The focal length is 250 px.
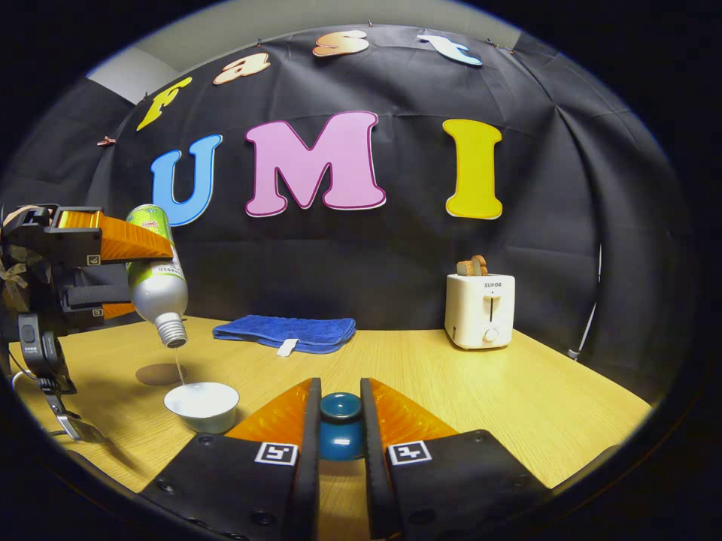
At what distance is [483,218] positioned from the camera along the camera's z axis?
0.546 m

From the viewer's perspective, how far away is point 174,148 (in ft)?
1.896

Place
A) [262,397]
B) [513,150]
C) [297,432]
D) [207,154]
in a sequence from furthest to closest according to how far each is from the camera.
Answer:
[207,154] → [513,150] → [262,397] → [297,432]

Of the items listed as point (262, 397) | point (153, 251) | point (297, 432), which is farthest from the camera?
point (262, 397)

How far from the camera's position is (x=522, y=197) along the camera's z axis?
1.654ft

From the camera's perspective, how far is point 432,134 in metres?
0.519

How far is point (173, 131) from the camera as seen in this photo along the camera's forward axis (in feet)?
1.851

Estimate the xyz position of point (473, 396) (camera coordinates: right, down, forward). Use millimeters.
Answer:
(160, 193, 264)

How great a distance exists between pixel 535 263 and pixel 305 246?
0.632 m

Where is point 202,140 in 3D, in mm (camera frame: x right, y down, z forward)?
(-521, -516, 574)

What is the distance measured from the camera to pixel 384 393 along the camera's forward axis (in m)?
0.117

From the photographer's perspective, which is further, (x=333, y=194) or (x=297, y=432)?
(x=333, y=194)

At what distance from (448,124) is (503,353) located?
0.624 metres

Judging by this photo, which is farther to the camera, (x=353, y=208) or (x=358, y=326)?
(x=358, y=326)

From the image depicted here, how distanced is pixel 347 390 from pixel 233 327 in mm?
452

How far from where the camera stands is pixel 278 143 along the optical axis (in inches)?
22.66

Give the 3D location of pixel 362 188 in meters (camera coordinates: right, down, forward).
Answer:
(0.008, -0.238, 0.585)

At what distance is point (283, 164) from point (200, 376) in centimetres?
61.9

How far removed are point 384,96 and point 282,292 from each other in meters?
0.731

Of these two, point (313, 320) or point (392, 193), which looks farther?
point (313, 320)

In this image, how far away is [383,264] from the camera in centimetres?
63.1

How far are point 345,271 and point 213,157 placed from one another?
1.983 ft

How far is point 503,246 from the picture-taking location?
0.549 metres
